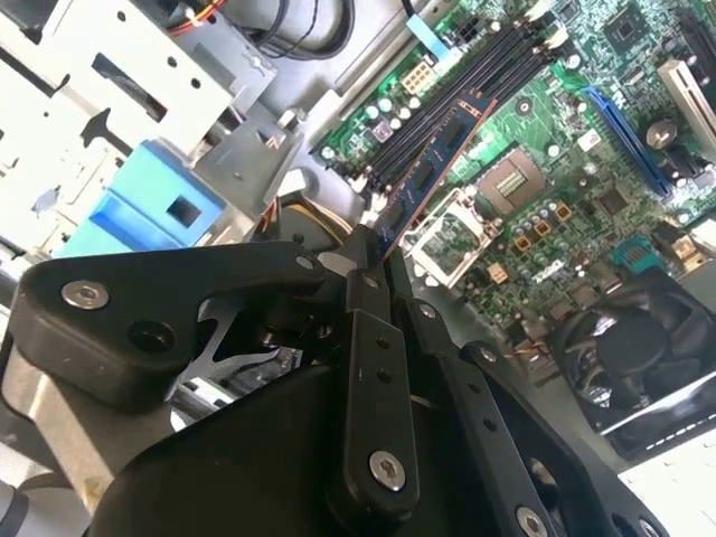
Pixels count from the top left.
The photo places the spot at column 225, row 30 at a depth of 24.2 cm.
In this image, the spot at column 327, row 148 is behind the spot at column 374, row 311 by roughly 21.0 cm.
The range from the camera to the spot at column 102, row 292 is 7.1 cm.
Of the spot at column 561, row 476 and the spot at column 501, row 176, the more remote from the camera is the spot at column 501, row 176.
